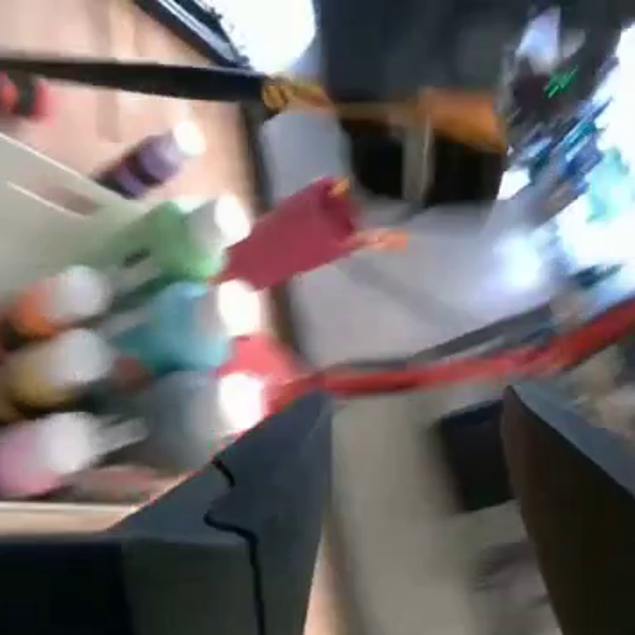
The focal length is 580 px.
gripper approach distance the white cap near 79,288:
0.18 meters
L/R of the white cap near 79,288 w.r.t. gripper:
Left
